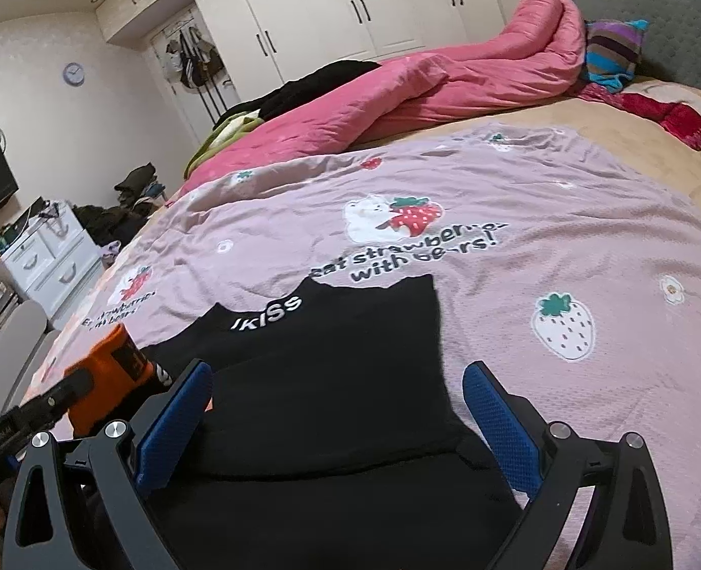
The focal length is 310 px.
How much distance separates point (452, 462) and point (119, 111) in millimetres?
3166

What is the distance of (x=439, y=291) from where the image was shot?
1.009 feet

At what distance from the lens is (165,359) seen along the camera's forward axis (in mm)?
337

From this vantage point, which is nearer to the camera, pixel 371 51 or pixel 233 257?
pixel 233 257

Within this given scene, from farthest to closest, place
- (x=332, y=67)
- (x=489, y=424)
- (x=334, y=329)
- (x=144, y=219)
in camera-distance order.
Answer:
(x=144, y=219), (x=332, y=67), (x=334, y=329), (x=489, y=424)

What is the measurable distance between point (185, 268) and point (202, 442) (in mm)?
379

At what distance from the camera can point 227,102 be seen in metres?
2.596

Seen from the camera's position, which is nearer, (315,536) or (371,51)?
(315,536)

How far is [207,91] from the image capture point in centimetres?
250.2

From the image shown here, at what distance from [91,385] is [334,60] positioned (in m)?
2.624

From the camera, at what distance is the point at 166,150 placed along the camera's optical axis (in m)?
2.523

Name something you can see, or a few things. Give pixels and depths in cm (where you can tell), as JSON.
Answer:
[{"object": "striped pillow", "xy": [609, 51]}, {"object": "grey headboard", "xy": [670, 11]}, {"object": "rumpled pink quilt", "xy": [417, 87], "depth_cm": 75.5}, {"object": "red blanket", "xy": [680, 122]}, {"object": "orange cuff", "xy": [108, 371], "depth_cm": 16.7}]

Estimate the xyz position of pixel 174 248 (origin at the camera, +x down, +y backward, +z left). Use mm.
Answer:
(-78, -598, 382)

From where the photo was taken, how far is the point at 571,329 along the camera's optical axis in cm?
22.0

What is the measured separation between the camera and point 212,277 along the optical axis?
18.14 inches

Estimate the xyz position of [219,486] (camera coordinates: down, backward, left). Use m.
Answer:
(0.165, -0.198, 0.105)

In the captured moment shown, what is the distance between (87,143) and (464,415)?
2744 mm

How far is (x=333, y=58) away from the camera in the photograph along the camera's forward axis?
199.1 centimetres
